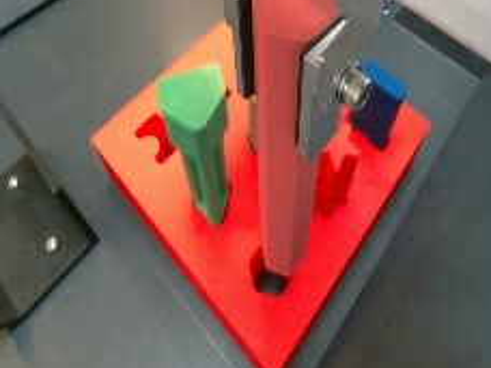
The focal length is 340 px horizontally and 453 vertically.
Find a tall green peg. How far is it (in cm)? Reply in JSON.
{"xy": [201, 143], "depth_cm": 19.7}
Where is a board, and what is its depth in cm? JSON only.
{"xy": [356, 235], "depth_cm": 27.3}
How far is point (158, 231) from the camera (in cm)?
28.7
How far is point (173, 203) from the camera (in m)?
0.284
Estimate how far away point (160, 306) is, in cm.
29.7
